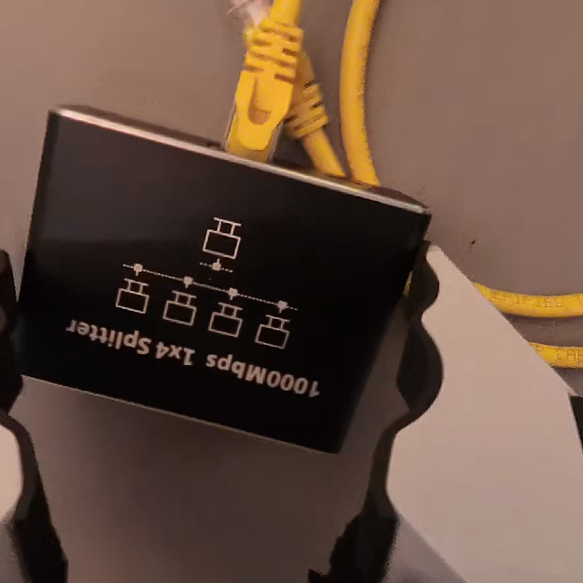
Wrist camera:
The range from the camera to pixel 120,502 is 0.174 m.
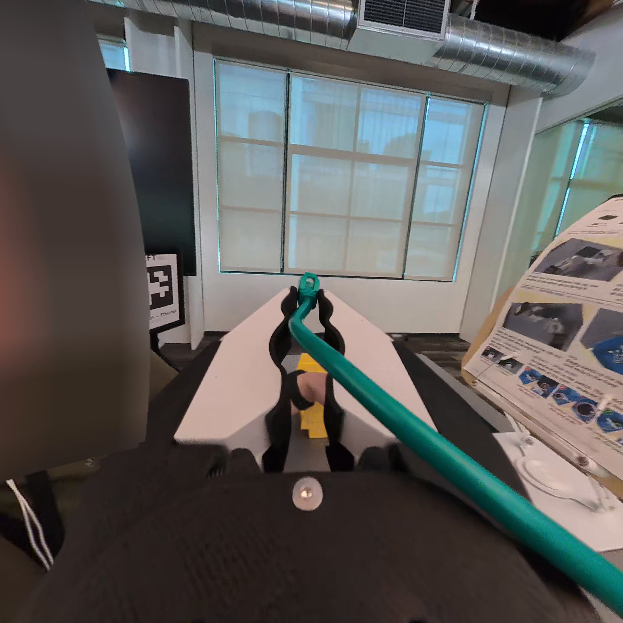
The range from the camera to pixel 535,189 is 2.928 m.
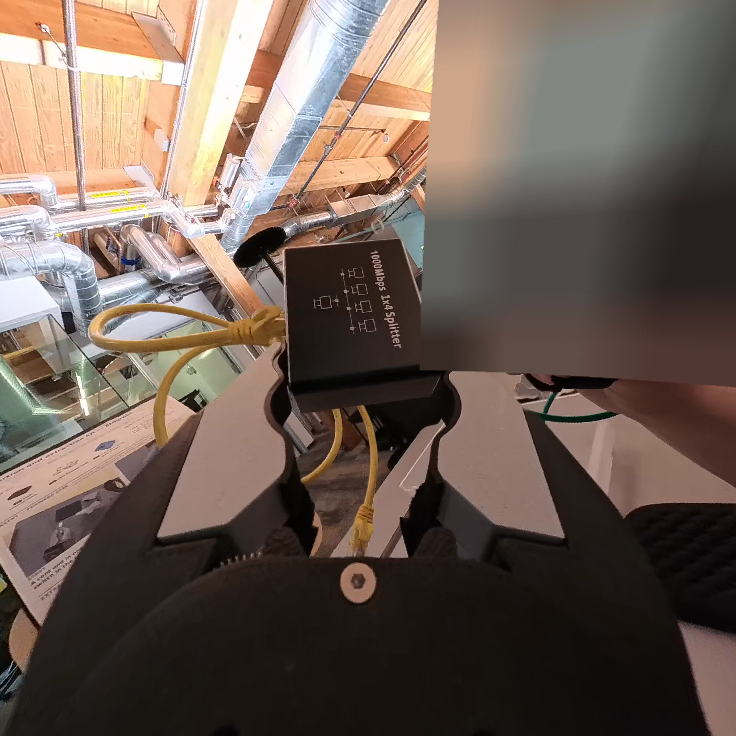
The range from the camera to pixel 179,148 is 2.485 m.
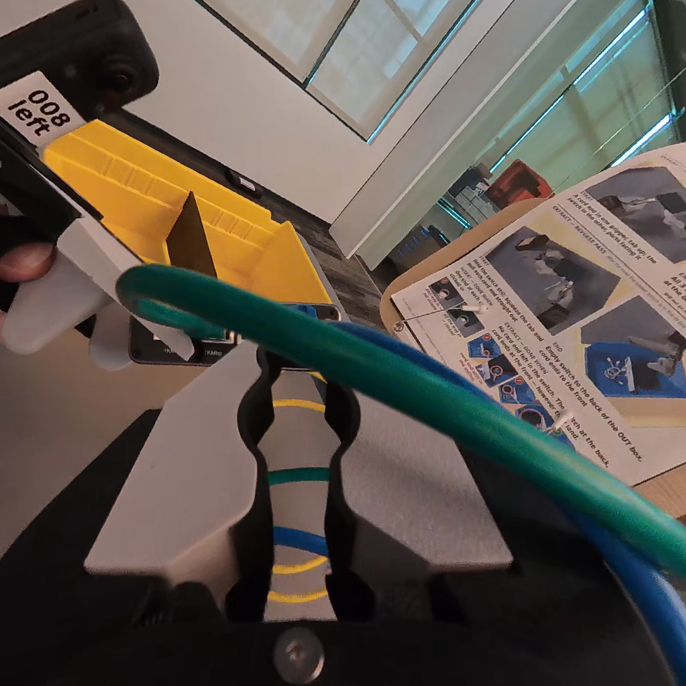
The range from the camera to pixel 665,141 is 5.139 m.
